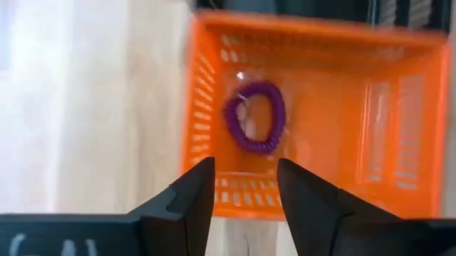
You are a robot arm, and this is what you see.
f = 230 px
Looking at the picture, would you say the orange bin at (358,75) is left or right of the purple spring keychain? right
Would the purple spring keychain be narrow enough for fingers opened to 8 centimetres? yes
